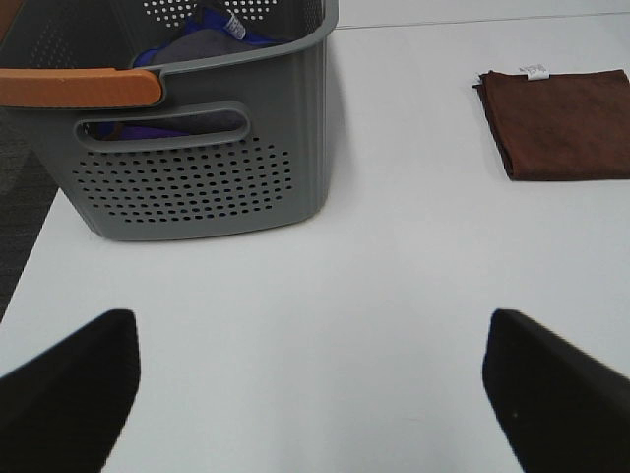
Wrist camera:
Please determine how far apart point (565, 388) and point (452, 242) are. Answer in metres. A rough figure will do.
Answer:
Close to 0.35 m.
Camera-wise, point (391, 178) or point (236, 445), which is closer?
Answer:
Point (236, 445).
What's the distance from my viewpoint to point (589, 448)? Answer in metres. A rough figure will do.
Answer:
Maybe 0.08 m.
